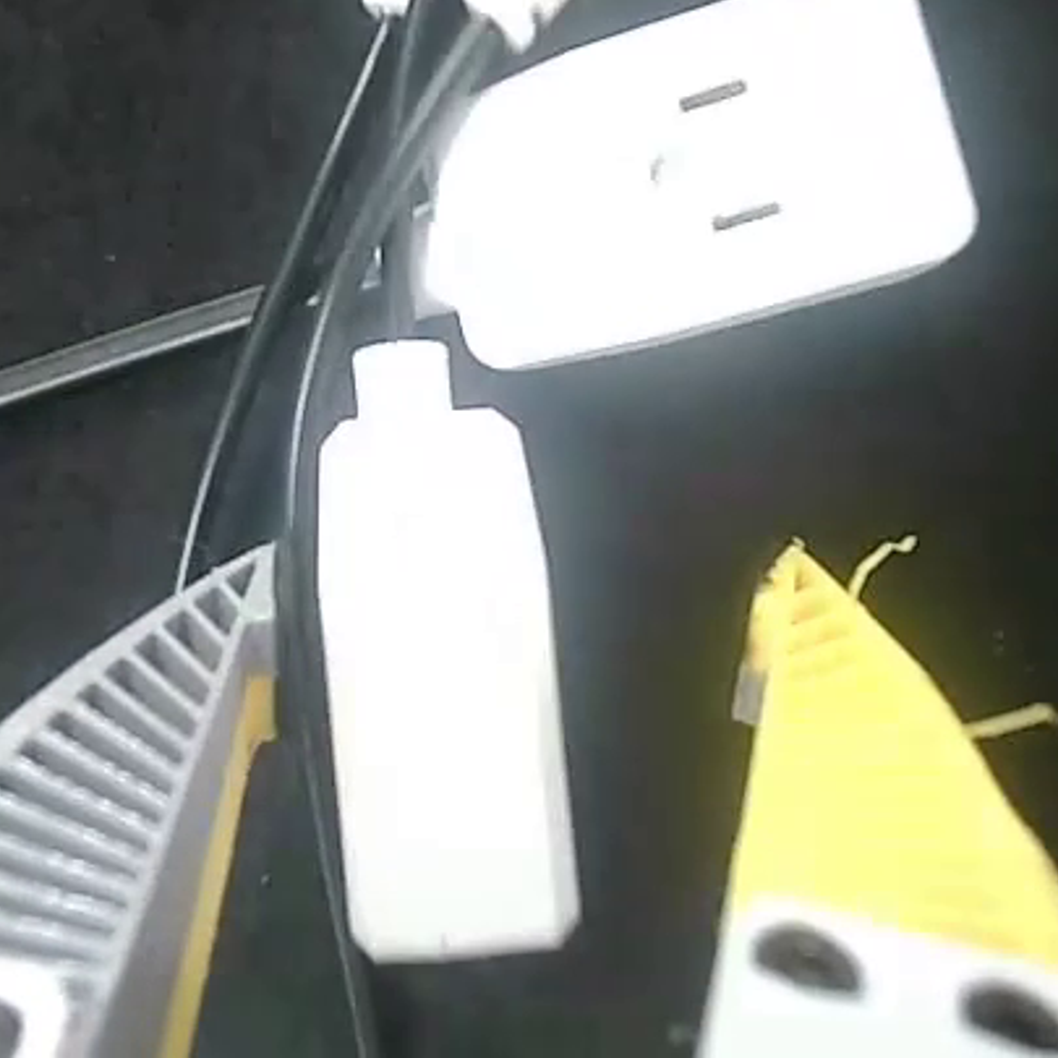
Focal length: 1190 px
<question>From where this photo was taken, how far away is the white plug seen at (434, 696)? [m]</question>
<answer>0.103</answer>
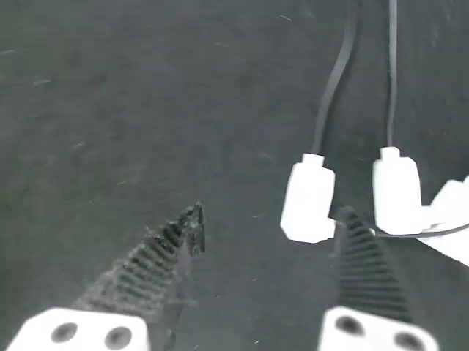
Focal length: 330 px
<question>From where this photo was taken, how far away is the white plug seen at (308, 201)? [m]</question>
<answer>0.217</answer>
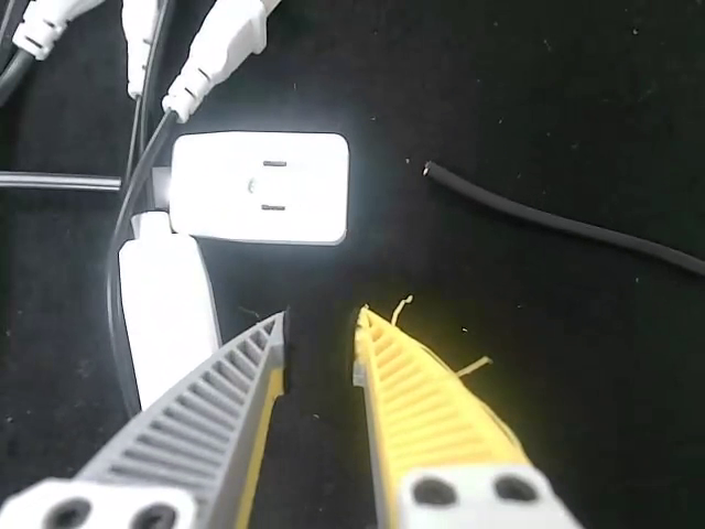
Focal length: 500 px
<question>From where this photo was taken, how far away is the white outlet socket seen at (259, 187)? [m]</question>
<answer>0.139</answer>
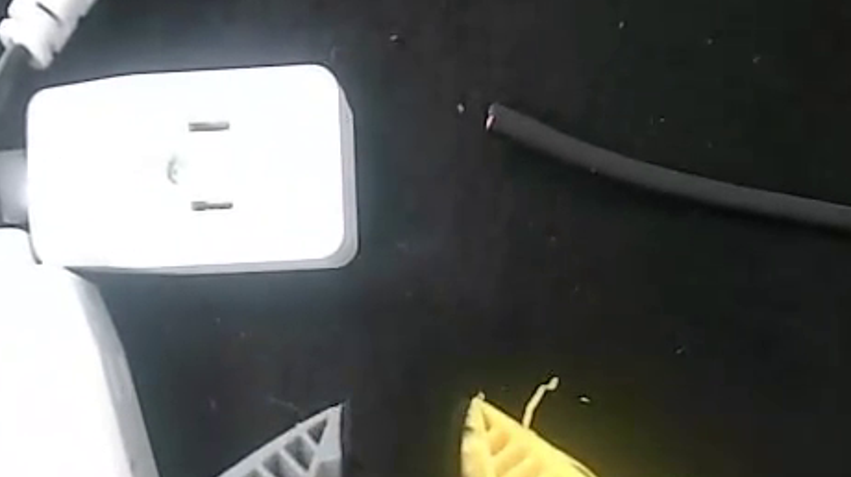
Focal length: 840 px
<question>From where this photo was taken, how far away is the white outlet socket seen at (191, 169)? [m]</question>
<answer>0.130</answer>
